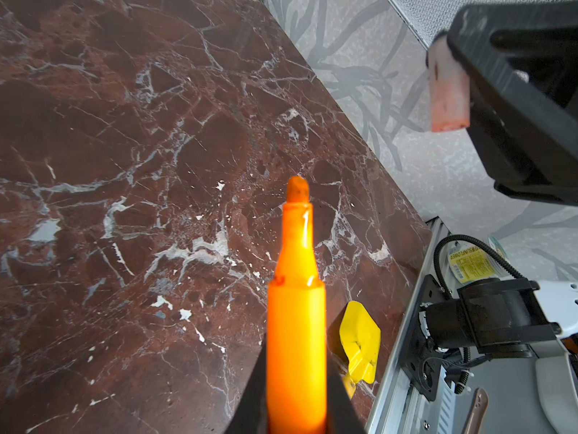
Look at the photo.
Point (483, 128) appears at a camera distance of 116 mm.
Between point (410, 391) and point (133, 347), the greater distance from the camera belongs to point (410, 391).
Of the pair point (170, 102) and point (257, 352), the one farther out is point (170, 102).
